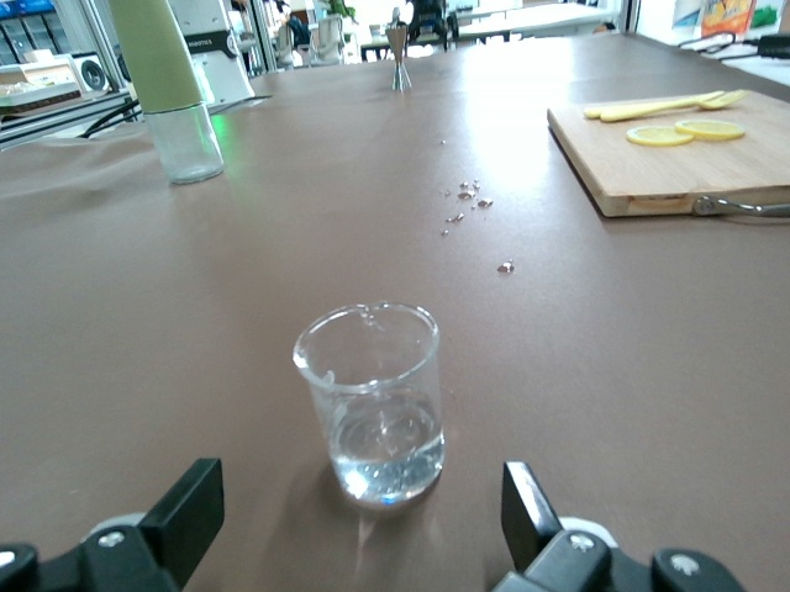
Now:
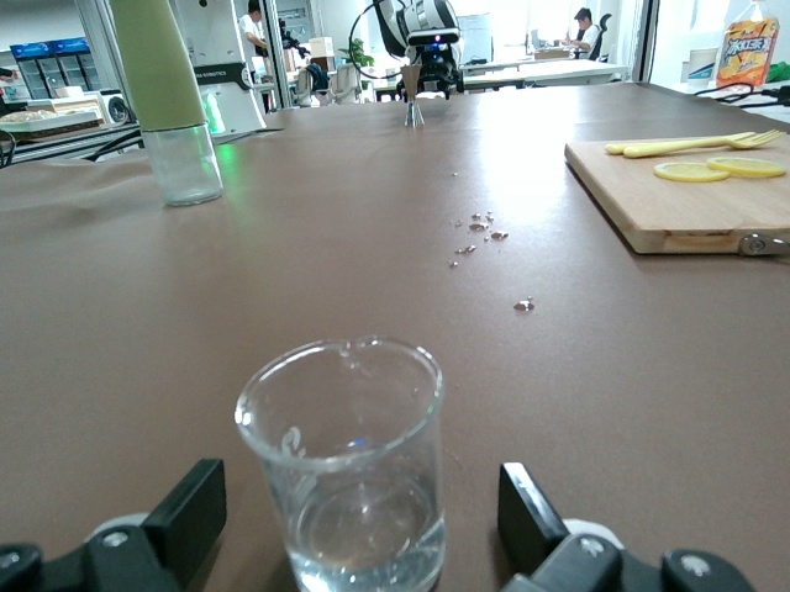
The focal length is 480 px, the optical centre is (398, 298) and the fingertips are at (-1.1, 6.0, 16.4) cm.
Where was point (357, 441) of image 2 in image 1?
[378, 377]
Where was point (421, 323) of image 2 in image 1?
[418, 287]
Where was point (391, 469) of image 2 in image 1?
[402, 399]
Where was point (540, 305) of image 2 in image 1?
[519, 266]
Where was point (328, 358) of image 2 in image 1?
[353, 319]
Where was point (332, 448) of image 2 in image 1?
[361, 380]
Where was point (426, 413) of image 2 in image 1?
[426, 356]
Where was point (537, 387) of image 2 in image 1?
[515, 335]
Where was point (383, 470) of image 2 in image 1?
[396, 400]
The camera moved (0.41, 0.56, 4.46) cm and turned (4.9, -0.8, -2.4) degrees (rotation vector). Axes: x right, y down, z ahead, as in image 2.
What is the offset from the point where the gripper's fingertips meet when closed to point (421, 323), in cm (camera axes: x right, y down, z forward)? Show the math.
In image 1: (418, 287)
Lens distortion: small
Without the rotation = (418, 287) rotated by (-4.9, 0.8, 2.4) degrees = (424, 329)
Disparity in y = 329 - 323 = 6 px, too small to triangulate
Estimated depth: about 26.0 cm
Right of the camera = (x - centre x) * depth / focal length = (421 - 398) * 26.0 / 480 = 1.2 cm
Down from the camera = (y - centre y) * depth / focal length = (323 - 298) * 26.0 / 480 = 1.4 cm
Offset = (right, down, depth) - fingertips = (1.2, 1.4, 26.0) - (-1.1, 6.0, 16.4) = (2.3, -4.6, 9.6) cm
Would closing now pinch that exact spot? no
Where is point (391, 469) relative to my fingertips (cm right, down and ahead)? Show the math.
In image 1: (402, 399)
Lens distortion: small
Without the rotation = (402, 399) rotated by (-4.9, 0.8, 2.4) degrees = (404, 443)
Disparity in y = 443 - 469 = -26 px
Pixels from centre = 443 - 298 = 145 px
Depth = (focal length * move down - pixels from centre * move ahead) / disparity = (480 * 0.56 - 145 * 4.46) / (-26) = (268.8 - 646.7) / (-26) = -377.9 / (-26) = 14.5 cm
Right of the camera = (x - centre x) * depth / focal length = (391 - 398) * 14.5 / 480 = -0.2 cm
Down from the camera = (y - centre y) * depth / focal length = (469 - 298) * 14.5 / 480 = 5.2 cm
Offset = (right, down, depth) - fingertips = (-0.2, 5.2, 14.5) - (-1.1, 6.0, 16.4) = (0.9, -0.8, -1.9) cm
Would closing now pinch that exact spot? yes
